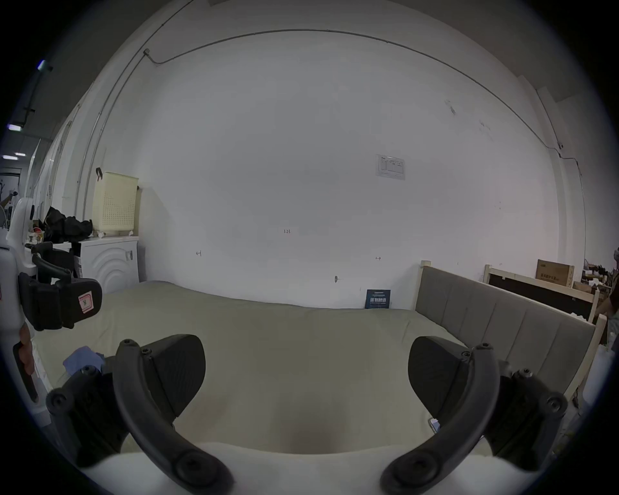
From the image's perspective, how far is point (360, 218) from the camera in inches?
44.93

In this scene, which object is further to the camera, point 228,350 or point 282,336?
point 282,336

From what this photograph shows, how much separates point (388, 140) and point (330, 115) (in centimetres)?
45.6

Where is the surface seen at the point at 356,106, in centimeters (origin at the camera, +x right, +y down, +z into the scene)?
(34.9, -105.1, 107.1)

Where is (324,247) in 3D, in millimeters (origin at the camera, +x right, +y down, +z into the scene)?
(95, -1, 1153)

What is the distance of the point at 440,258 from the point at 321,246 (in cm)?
92.6

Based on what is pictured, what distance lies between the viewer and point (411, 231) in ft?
3.765

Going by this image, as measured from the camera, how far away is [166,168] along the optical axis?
110.1 centimetres

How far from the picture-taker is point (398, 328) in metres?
0.821

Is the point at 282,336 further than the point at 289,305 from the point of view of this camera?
No

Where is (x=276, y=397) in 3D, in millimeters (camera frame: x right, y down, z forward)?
(-92, 415, 394)

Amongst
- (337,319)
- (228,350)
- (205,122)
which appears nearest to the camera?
(228,350)

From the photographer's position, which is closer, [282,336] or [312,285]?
[282,336]

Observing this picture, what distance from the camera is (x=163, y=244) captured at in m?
1.153

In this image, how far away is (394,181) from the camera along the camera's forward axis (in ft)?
3.684

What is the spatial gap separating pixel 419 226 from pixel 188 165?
5.792ft

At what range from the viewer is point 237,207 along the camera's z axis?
44.52 inches

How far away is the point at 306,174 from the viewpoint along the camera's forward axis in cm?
111.8

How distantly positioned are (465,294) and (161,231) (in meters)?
2.011

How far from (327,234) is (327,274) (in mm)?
258

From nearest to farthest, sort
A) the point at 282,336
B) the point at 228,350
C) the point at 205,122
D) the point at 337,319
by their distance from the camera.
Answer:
the point at 228,350
the point at 282,336
the point at 337,319
the point at 205,122

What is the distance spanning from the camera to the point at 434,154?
1105 millimetres

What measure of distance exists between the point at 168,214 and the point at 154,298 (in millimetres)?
665
